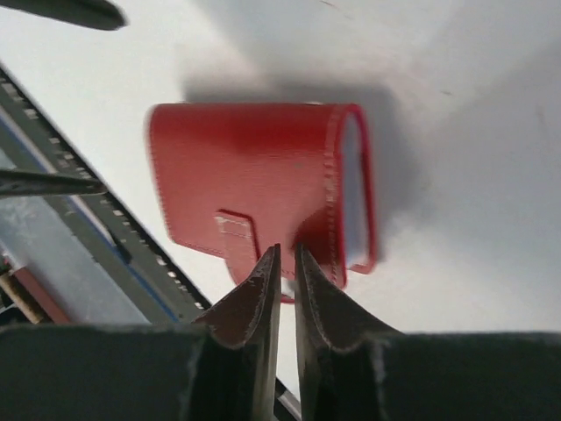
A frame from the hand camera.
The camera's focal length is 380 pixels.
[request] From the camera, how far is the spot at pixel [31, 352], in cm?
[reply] 3.2
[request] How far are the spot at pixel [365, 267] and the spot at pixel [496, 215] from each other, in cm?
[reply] 6.0
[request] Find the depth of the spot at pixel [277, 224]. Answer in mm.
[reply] 152
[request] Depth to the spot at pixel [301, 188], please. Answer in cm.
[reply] 13.6
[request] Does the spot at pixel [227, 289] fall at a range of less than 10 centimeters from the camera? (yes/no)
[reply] no
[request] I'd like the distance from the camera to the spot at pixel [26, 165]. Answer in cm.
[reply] 38.6
